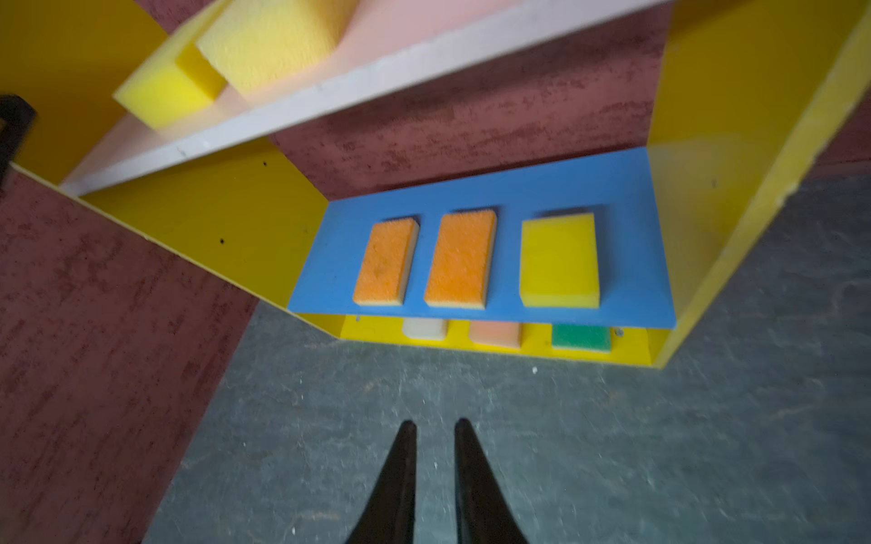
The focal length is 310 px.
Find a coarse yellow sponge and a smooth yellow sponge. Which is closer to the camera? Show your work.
Coarse yellow sponge: pixel (267, 38), depth ≈ 14.1 cm
Smooth yellow sponge: pixel (558, 244), depth ≈ 30.5 cm
Depths: 14.1 < 30.5
Closer: coarse yellow sponge
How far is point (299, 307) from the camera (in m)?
0.47
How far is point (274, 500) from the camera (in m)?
0.49
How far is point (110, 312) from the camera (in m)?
0.57
